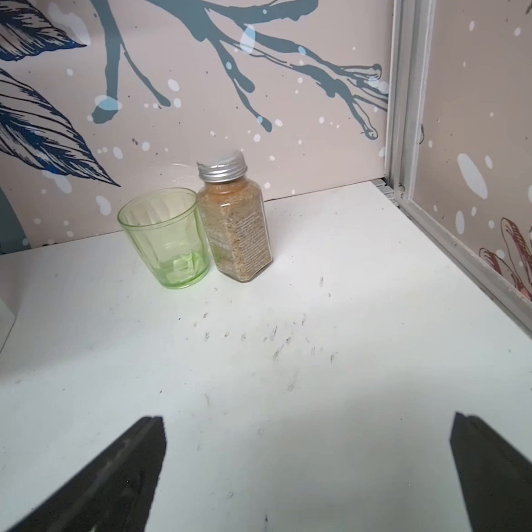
the green cup near (173,224) from gripper fingertips = 235 mm
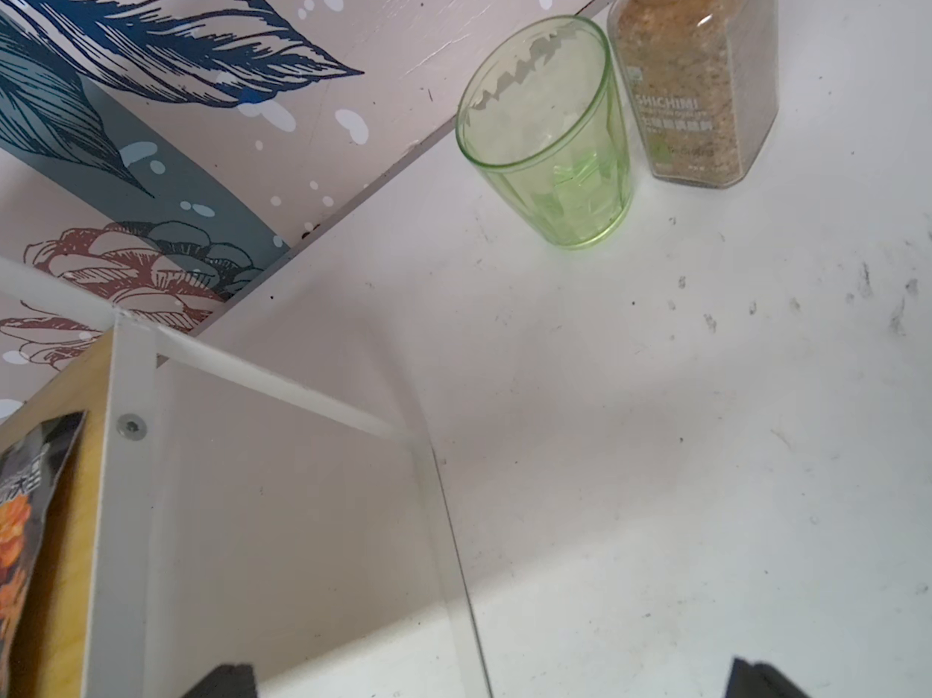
the green cup near (578,185) from gripper fingertips = 201 mm
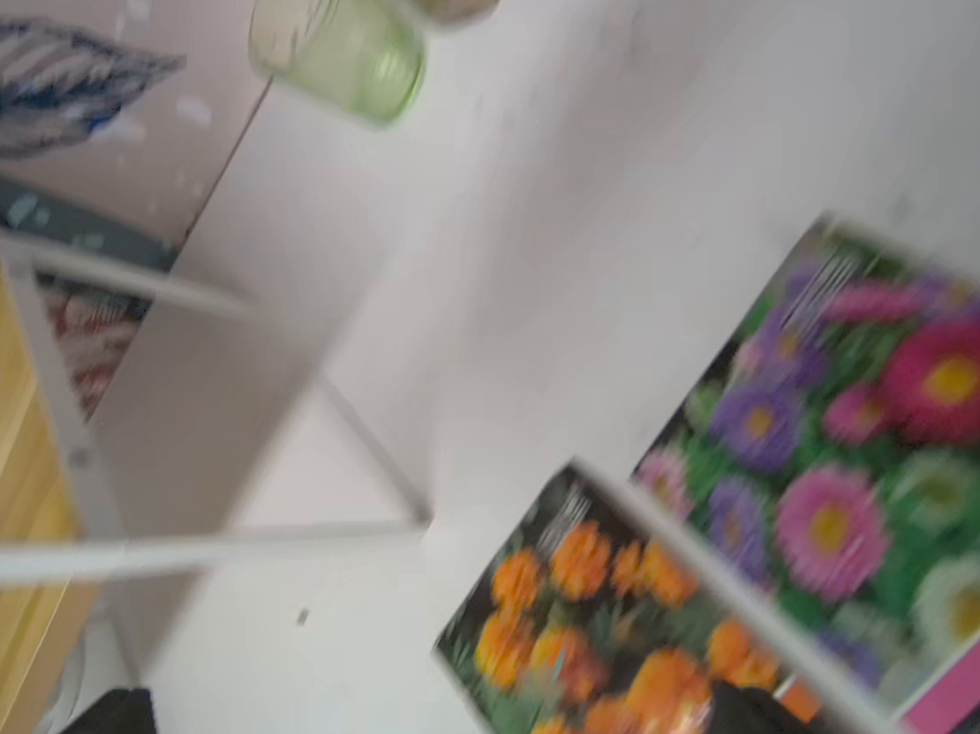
the green cup near (335,41) from gripper fingertips = 299 mm
